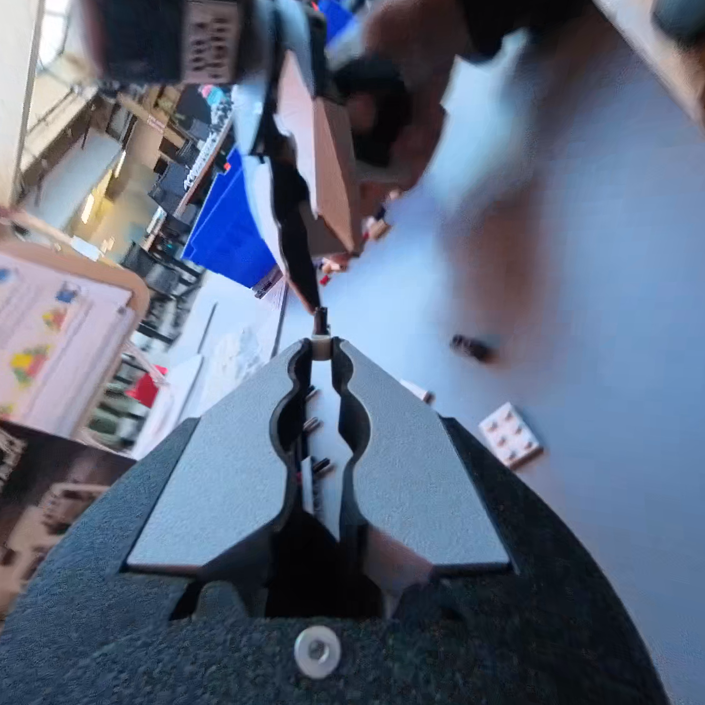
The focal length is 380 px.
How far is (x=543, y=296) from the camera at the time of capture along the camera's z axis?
19.0 cm

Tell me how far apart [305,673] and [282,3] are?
25.3 centimetres

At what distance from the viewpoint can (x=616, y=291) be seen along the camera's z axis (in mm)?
166

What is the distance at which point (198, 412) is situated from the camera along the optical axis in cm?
48.5

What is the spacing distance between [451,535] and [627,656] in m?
0.03

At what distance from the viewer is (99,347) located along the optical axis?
1.594 feet

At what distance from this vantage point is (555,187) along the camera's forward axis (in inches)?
8.60

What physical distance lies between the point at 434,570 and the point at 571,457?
10.8cm

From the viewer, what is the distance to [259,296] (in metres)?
0.51

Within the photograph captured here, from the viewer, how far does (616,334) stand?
0.16m

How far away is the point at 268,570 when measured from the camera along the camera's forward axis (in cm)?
6.8

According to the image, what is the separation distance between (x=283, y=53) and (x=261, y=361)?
0.867 ft

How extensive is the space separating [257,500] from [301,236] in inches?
6.63

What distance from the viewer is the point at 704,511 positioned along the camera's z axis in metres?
0.11

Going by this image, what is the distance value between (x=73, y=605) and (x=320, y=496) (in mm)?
191

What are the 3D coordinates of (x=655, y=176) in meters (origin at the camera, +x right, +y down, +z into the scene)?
(0.125, -0.073, 0.179)

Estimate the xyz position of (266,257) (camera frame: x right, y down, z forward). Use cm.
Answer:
(-11.9, -12.4, 51.7)

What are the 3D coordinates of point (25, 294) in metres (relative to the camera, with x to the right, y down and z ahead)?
(-0.451, -0.079, 0.502)
